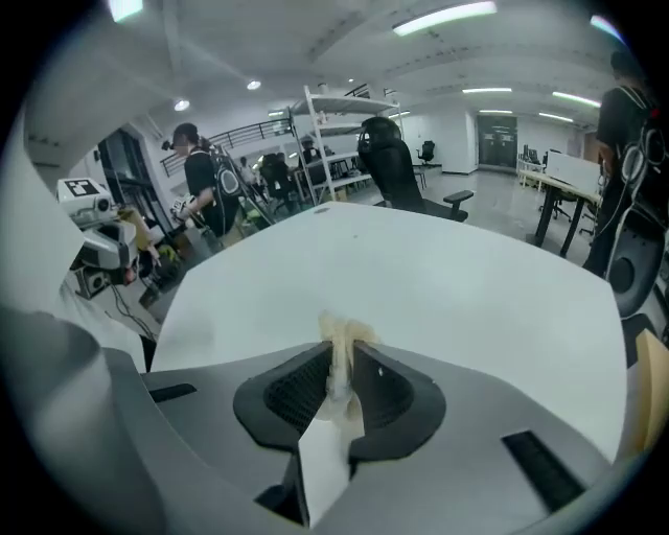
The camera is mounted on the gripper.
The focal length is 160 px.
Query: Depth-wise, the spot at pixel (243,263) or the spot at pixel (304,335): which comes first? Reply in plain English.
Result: Depth-wise, of the spot at pixel (243,263) and the spot at pixel (304,335), the nearer is the spot at pixel (304,335).
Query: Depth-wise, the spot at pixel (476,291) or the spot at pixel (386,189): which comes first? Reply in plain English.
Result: Depth-wise, of the spot at pixel (476,291) and the spot at pixel (386,189), the nearer is the spot at pixel (476,291).
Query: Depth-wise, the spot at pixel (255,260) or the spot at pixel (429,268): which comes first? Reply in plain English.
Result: Depth-wise, of the spot at pixel (255,260) and the spot at pixel (429,268), the nearer is the spot at pixel (429,268).
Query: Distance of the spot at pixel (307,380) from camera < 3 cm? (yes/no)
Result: no
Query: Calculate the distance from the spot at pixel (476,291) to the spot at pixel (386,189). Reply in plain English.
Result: In the real scene, the spot at pixel (476,291) and the spot at pixel (386,189) are separated by 97 cm, point to point.
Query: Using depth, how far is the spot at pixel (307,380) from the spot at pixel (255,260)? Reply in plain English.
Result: From the spot at pixel (307,380) to the spot at pixel (255,260) it is 32 cm.
